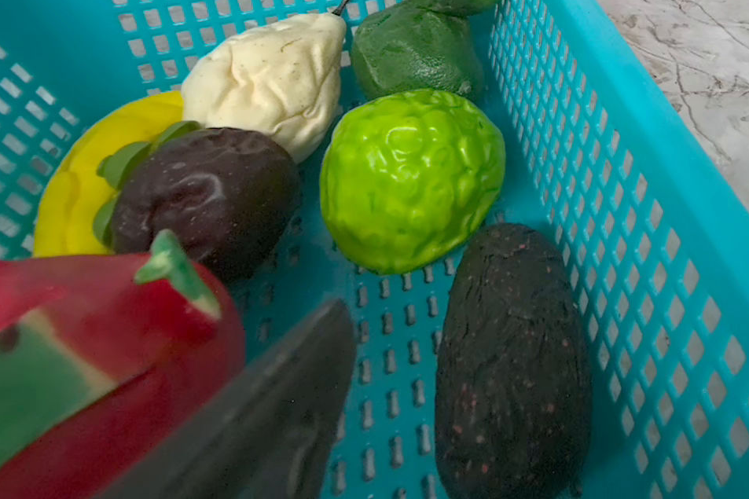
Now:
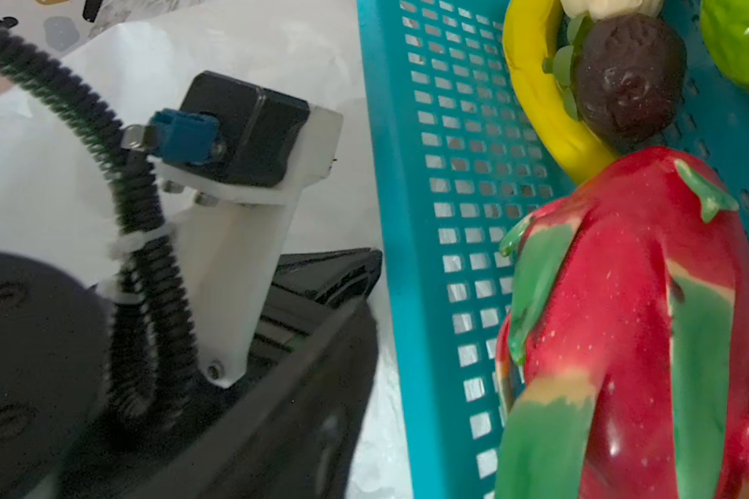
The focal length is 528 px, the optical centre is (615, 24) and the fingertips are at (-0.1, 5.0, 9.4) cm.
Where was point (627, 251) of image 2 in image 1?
out of view
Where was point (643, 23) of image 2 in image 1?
[258, 139]
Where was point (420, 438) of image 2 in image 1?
out of view
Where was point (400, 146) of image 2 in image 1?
out of view
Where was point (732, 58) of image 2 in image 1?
[331, 188]
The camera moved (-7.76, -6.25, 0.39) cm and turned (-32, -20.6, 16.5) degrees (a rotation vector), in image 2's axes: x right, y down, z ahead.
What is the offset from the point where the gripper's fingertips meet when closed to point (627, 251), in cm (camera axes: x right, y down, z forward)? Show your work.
Same point in image 1: out of view, so can't triangulate
Depth: about 16.9 cm
Right of the camera: about 0.4 cm
Down from the camera: about 6.8 cm
Offset = (right, down, depth) - fingertips = (0.4, 6.8, 16.9) - (-0.1, 5.0, 9.4) = (0.5, 1.8, 7.5) cm
Between the fingers? no
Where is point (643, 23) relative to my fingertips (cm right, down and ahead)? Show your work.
Same point in image 1: (258, 139)
Lens distortion: small
With the camera's turn undone = (258, 139) rotated by (32, 20.6, -16.5) degrees = (489, -99)
Parallax in x = 489 - 643 = -154 px
Pixels from centre = 489 - 615 = -126 px
Depth = (focal length * move right - pixels from centre * move ahead) / parallax = (528 * (-7.76) - (-126) * 0.39) / (-154) = (-4097.28 - (-49.14)) / (-154) = -4048.14 / (-154) = 26.3 cm
Right of the camera = (x - centre x) * depth / focal length = (643 - 615) * 26.3 / 528 = 1.4 cm
Down from the camera = (y - centre y) * depth / focal length = (23 - 24) * 26.3 / 528 = 0.0 cm
Offset = (right, down, depth) - fingertips = (1.4, 0.0, 26.3) - (-0.1, 5.0, 9.4) = (1.5, -5.0, 16.9) cm
Between the fingers? no
